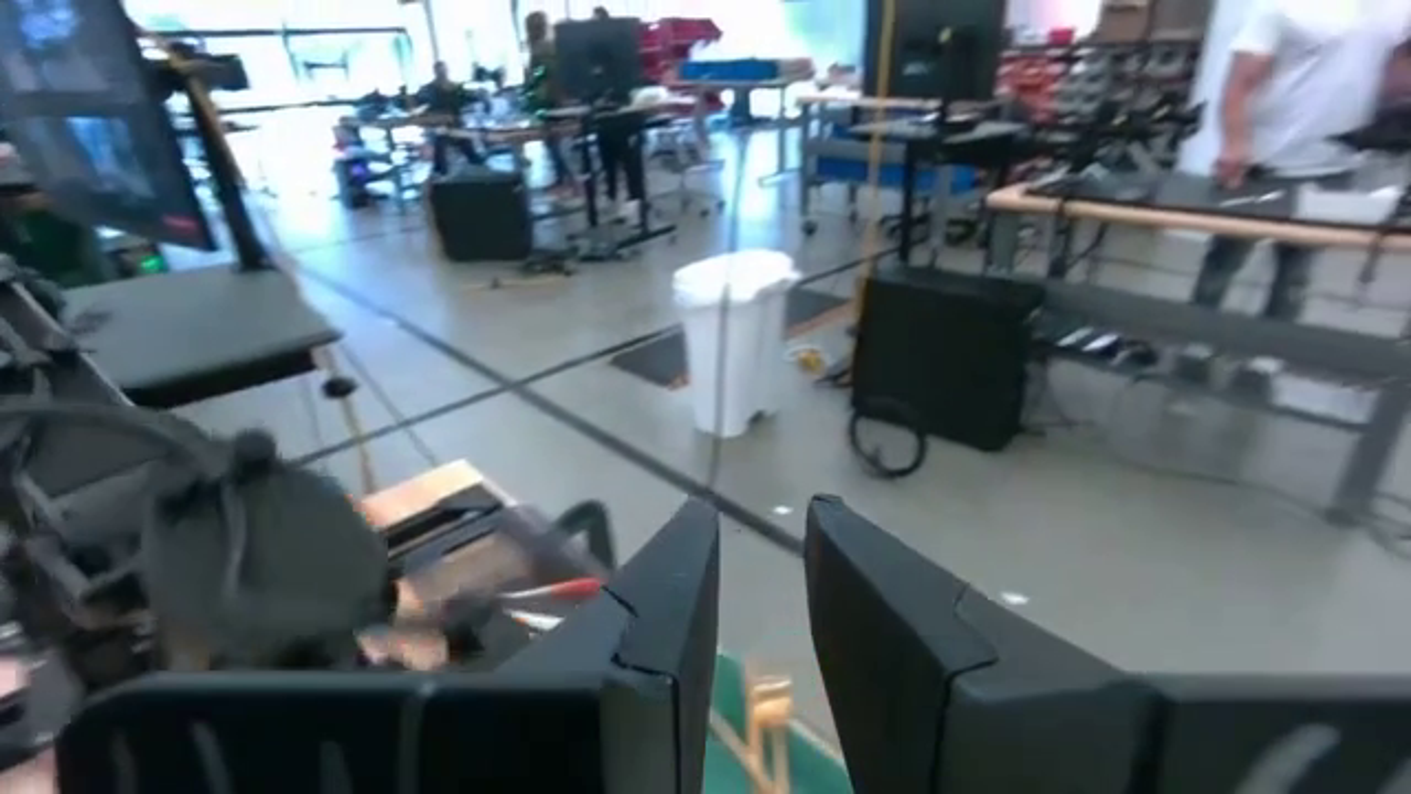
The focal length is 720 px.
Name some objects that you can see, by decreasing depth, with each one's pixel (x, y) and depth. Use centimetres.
- wooden workbench: [699, 91], 535.7 cm
- blue plastic bin: [704, 69], 522.5 cm
- black monitor: [598, 60], 446.2 cm
- blue plastic bin: [964, 179], 433.8 cm
- black monitor: [953, 49], 271.6 cm
- white trash can: [730, 307], 244.4 cm
- black computer case: [944, 353], 244.0 cm
- wooden workbench: [1015, 199], 239.7 cm
- black monitor: [82, 109], 92.8 cm
- wooden stick: [770, 713], 53.2 cm

